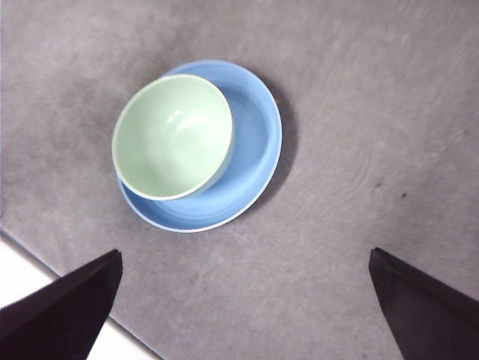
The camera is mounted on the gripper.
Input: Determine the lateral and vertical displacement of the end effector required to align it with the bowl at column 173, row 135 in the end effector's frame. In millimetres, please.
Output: The gripper should go 88 mm to the left and 27 mm down.
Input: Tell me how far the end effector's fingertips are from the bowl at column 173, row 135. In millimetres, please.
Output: About 309 mm straight-line.
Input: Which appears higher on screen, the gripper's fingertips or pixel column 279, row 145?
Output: In the image, pixel column 279, row 145 appears higher than the gripper's fingertips.
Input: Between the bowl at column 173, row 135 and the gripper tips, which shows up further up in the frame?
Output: In the frame, the bowl at column 173, row 135 appears further up.
